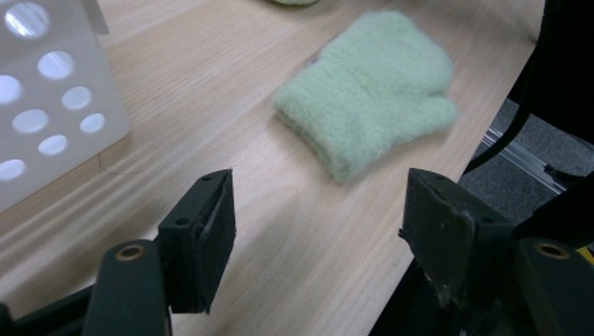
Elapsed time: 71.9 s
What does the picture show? A fuzzy pale green mitten lies on a light wooden table in front of a black two-fingered gripper.
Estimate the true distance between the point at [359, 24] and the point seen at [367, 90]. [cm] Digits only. 5.2
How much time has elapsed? 71.9 seconds have elapsed.
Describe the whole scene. A robot gripper with two black fingers is over a light wood-grain table where a soft green mitten lies. A white holed plastic container is at the left, and part of another green item shows at the top edge. Dark grey carpet and some black objects are visible beyond the table on the right.
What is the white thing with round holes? It looks like part of a white plastic basket or bin.
